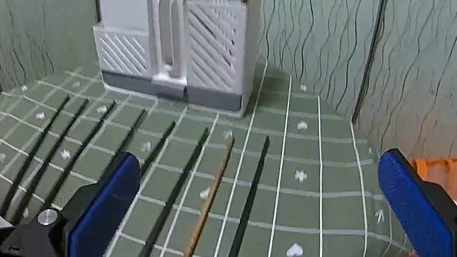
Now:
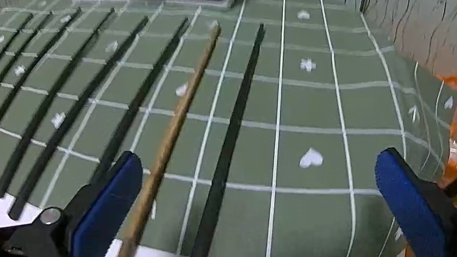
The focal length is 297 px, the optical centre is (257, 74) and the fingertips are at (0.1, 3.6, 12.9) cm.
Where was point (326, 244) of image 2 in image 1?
out of view
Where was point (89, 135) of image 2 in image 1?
[134, 223]
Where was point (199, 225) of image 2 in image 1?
out of view
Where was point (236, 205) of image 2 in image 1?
out of view
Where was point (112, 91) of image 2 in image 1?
[150, 189]
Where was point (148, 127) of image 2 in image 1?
[179, 221]
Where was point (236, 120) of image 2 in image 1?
[244, 219]
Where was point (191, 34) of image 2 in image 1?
[210, 143]
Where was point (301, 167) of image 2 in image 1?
[287, 256]
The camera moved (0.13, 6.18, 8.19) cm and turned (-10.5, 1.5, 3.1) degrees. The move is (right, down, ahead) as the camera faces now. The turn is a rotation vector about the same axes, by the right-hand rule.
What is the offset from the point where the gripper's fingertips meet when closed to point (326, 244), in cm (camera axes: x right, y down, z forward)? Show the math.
Same point in image 1: out of view, so can't triangulate
Depth ≈ 14.2 cm
Right of the camera ≈ 3.8 cm
Down from the camera ≈ 9.4 cm
Offset = (right, down, depth) − fingertips = (3.8, 9.4, 14.2) − (0.1, 3.6, 12.9) = (3.7, 5.8, 1.3) cm
Is that point where the fingertips would close? no
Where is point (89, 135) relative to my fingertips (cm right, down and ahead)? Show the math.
Same point in image 1: (134, 223)
Lens distortion: large, but it mostly cancels out here
Without the rotation = (134, 223) rotated by (10.5, -1.5, -3.1) degrees = (140, 167)
Disparity in x = 140 − 89 = 51 px
Pixels from centre = 140 − 257 = -117 px
Depth = (focal length × move right − pixels from centre × move ahead) / disparity = (297 × 0.13 − (-117) × 8.19) / 51 = (38.61 − (-958.23)) / 51 = 996.84 / 51 = 19.5 cm
Right of the camera ≈ -12.7 cm
Down from the camera ≈ 4.6 cm
Offset = (right, down, depth) − fingertips = (-12.7, 4.6, 19.5) − (0.1, 3.6, 12.9) = (-12.8, 1.0, 6.6) cm
Is that point where the fingertips would close? no
